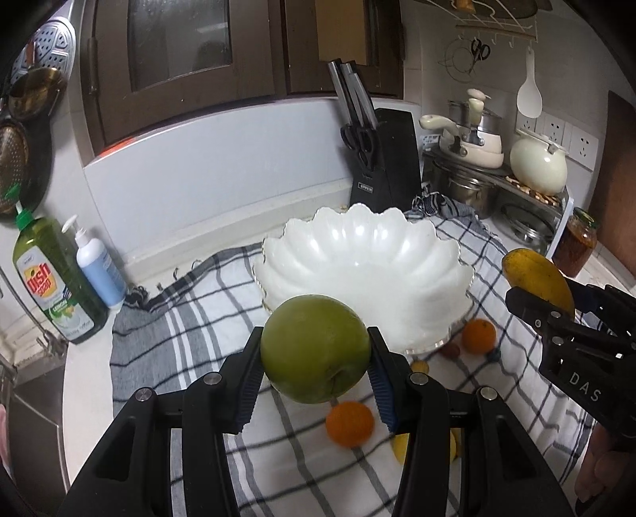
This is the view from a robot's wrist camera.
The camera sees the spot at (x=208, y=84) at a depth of 30.5 cm.
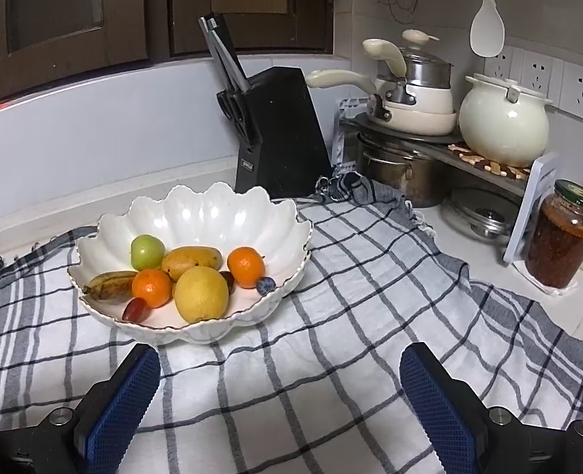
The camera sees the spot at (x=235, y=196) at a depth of 47.8 cm.
